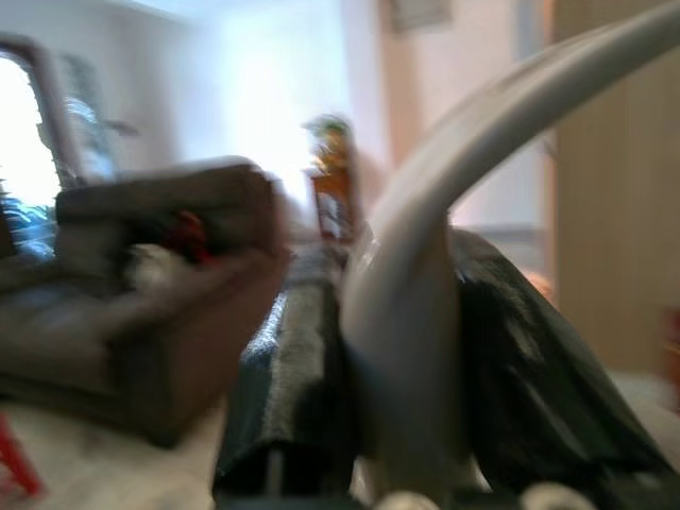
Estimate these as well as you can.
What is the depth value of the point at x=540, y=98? The camera is 3.7 in from the point at x=540, y=98.
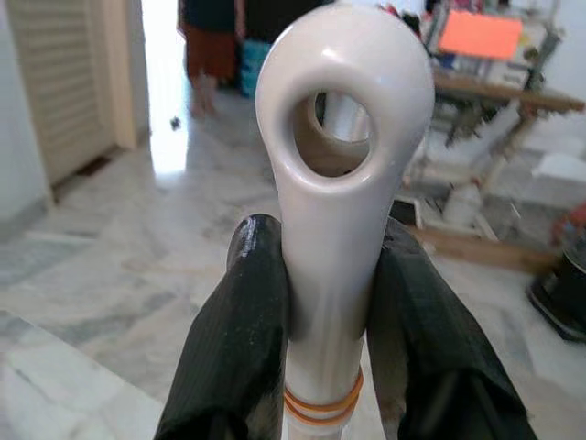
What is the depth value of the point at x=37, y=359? The camera is 36.0 in from the point at x=37, y=359.
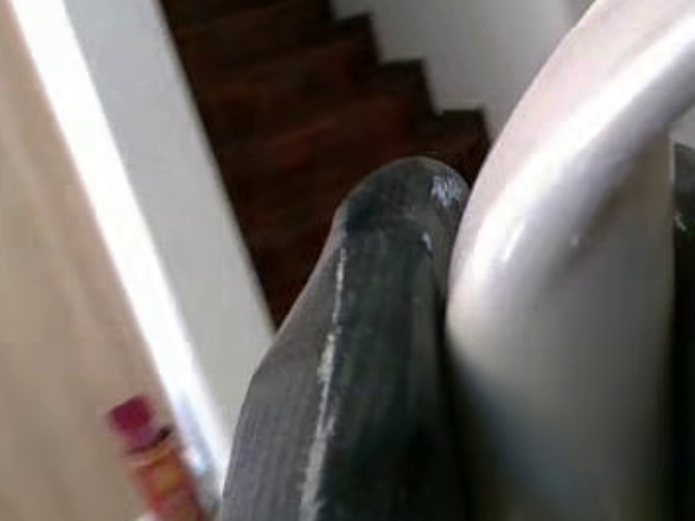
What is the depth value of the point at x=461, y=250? The camera is 2.6 in from the point at x=461, y=250.
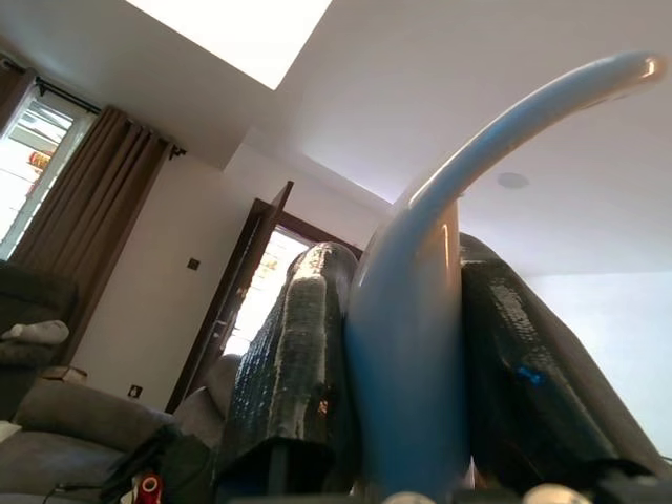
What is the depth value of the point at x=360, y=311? The camera is 2.7 in from the point at x=360, y=311.
